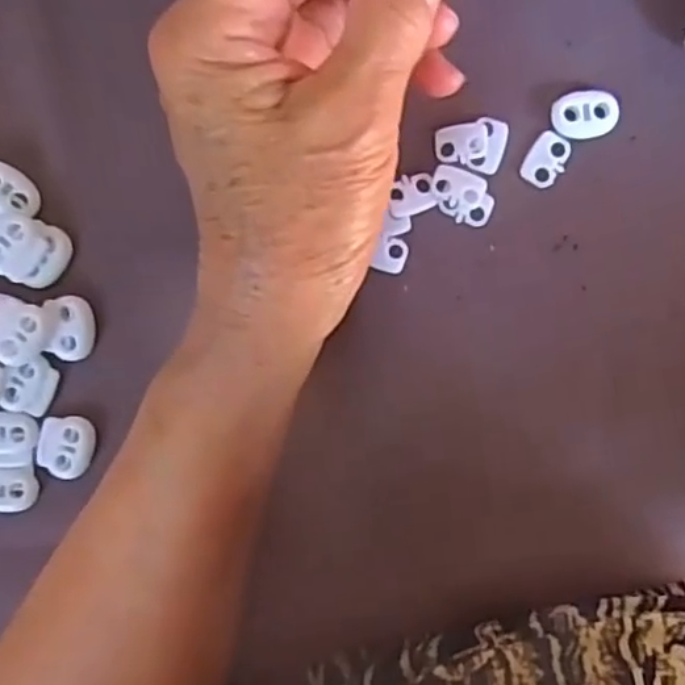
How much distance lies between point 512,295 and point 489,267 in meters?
0.013

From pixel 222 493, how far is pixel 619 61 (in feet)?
0.643

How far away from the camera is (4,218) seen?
276 mm

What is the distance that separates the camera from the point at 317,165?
0.649 ft

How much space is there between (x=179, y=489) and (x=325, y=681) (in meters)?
0.137

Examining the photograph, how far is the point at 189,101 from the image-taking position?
0.657 feet

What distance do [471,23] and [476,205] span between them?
6.2 centimetres

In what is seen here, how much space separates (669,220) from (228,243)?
15.7cm

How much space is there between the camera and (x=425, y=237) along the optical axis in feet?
0.891

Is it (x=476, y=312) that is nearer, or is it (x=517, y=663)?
(x=517, y=663)

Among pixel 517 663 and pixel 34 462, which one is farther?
pixel 34 462

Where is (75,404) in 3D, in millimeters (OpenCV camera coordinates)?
(-95, 22, 285)

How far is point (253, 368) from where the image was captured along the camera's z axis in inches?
8.49

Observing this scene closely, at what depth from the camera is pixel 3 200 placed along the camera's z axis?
0.277 meters

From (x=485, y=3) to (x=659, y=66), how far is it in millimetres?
64

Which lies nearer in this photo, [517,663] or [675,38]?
[517,663]

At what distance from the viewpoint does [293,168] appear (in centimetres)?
19.8

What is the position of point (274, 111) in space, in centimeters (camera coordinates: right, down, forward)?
(-1.7, -5.8, 19.9)

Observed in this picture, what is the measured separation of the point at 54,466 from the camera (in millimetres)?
282

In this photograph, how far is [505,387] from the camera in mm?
278

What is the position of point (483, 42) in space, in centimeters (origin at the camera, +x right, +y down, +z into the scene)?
(4.9, -10.3, 26.8)
